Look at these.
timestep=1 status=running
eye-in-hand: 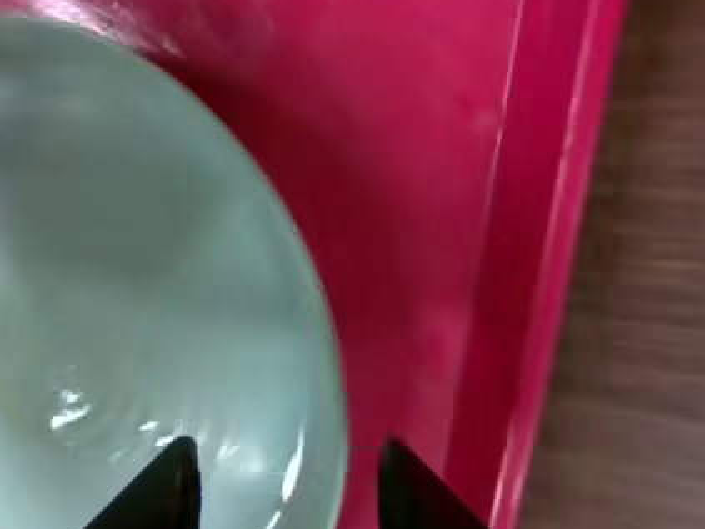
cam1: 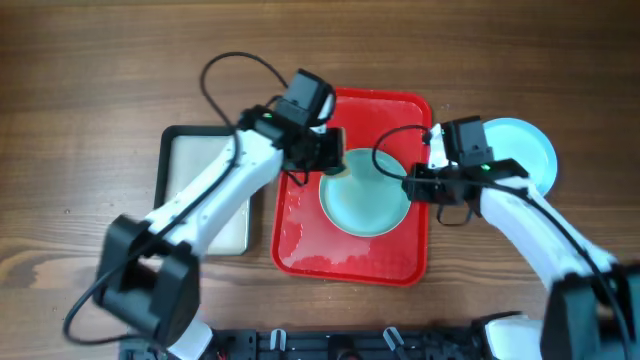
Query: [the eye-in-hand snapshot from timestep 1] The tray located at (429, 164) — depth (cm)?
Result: ~12.0 cm
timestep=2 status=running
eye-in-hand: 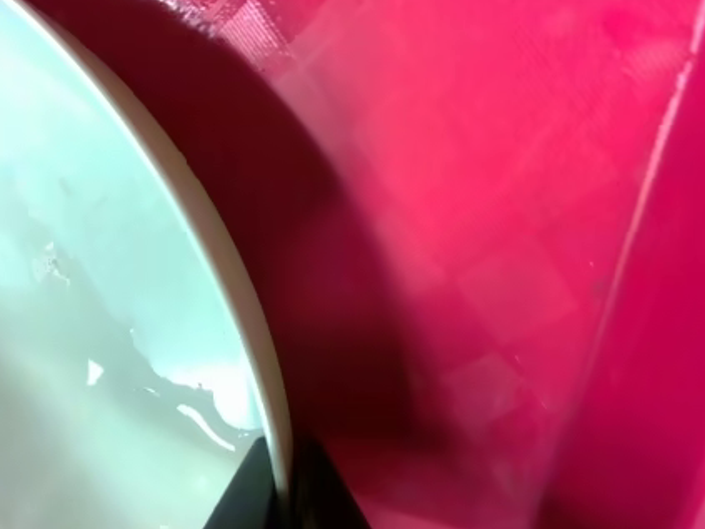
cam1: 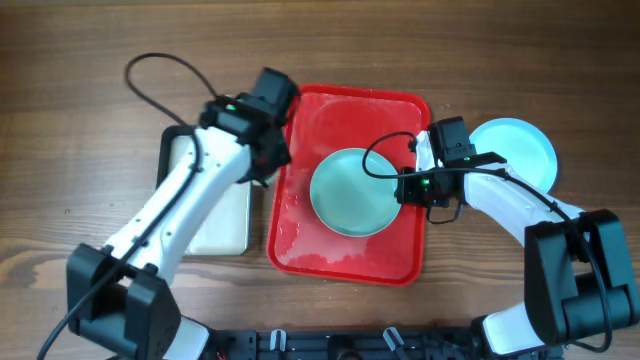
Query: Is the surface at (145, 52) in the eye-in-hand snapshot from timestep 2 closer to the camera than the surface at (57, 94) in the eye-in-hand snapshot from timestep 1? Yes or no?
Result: yes
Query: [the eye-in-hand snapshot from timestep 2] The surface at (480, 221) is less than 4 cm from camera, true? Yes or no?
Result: no
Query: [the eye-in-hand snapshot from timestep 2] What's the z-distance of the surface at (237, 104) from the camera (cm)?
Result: ~8.4 cm
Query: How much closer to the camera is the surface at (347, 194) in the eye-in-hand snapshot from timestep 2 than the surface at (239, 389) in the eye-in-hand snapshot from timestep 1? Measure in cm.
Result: 5.0 cm
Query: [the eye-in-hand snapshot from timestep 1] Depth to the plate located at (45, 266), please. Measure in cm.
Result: ~13.0 cm
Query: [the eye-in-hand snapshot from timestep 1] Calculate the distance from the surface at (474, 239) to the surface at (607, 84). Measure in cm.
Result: ~3.9 cm
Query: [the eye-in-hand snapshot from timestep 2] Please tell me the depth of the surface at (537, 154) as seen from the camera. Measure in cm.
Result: ~7.6 cm
